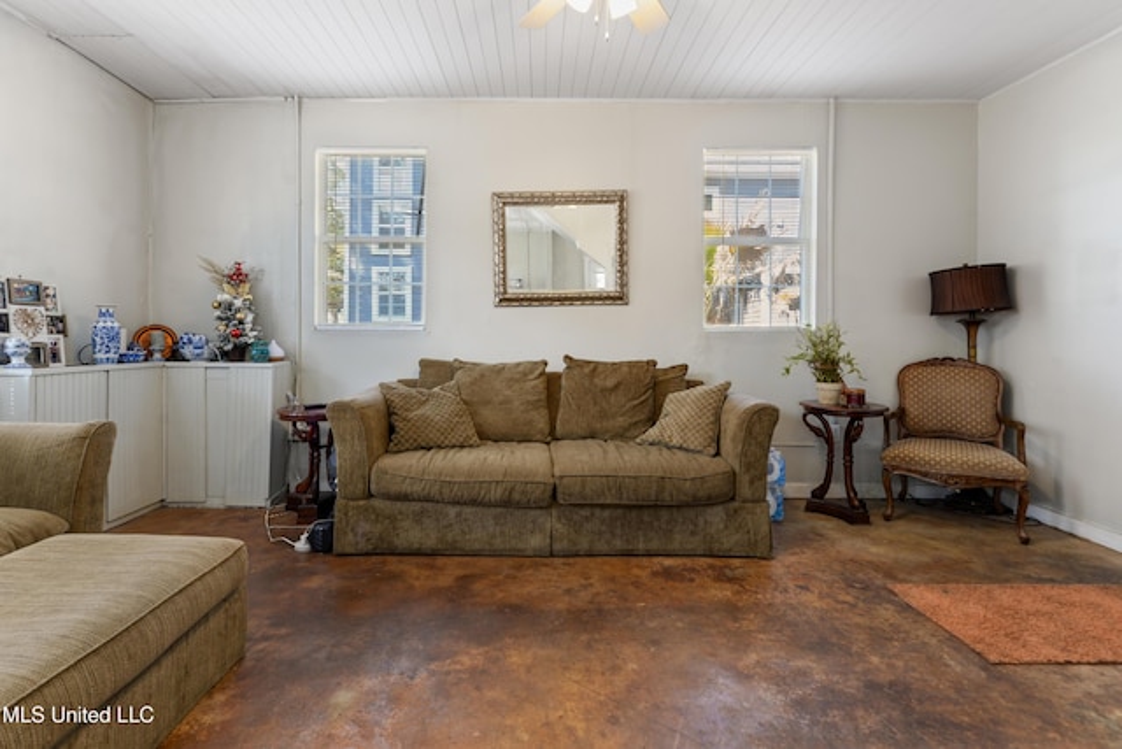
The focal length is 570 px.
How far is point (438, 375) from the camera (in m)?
3.602
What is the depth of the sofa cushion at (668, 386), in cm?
355.7
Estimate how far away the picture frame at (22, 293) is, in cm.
287.5
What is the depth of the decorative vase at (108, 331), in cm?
321.1
